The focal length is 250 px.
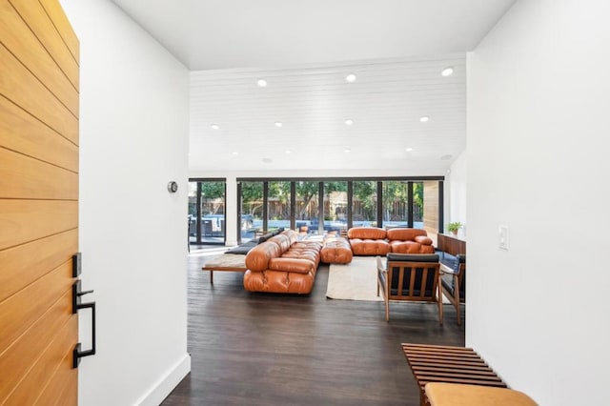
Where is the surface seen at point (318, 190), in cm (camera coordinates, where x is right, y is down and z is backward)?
(45, -42, -831)

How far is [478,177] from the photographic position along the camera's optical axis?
5.56ft

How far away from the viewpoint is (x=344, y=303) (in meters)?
3.55

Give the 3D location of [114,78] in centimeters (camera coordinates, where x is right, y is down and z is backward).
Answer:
(-105, -69, -141)

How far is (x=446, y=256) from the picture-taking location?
23.3 feet

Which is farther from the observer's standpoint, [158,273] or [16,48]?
[158,273]

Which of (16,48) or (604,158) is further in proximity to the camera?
(604,158)

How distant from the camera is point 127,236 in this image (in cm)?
148

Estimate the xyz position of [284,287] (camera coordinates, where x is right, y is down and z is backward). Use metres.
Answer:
(-0.30, 1.25, -3.78)

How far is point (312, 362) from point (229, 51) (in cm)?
259

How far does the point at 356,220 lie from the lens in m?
8.25

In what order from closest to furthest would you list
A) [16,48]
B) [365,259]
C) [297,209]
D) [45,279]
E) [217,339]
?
[16,48]
[45,279]
[217,339]
[365,259]
[297,209]

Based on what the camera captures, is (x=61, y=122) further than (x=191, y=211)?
No

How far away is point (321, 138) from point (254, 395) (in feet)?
16.0

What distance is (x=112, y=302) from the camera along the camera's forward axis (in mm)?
1392

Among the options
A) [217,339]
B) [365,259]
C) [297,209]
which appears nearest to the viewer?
[217,339]

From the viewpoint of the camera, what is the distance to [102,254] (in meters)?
1.33

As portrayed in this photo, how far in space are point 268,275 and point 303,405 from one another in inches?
85.0

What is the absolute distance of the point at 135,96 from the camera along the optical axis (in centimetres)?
155

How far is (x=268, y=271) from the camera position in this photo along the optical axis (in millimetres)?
3883

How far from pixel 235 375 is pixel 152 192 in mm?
1581

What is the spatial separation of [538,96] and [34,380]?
214 cm

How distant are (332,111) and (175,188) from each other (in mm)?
3329
